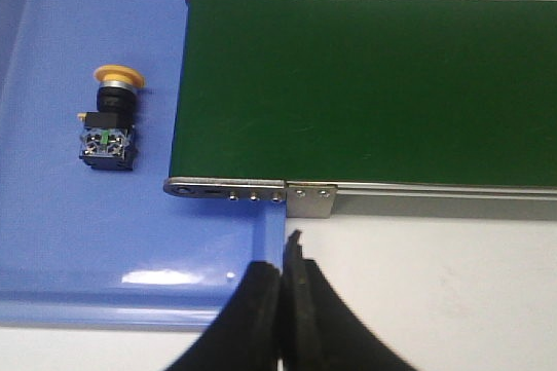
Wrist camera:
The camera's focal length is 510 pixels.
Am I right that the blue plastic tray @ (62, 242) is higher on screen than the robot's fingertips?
yes

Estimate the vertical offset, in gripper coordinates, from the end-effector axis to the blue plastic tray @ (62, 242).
10.3 centimetres down

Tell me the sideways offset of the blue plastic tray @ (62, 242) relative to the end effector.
15.8 centimetres left

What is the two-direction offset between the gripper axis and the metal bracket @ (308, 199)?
2.2 centimetres right; 6.0 centimetres down

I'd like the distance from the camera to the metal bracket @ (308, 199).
34.1 centimetres

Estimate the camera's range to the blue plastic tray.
37.7 centimetres

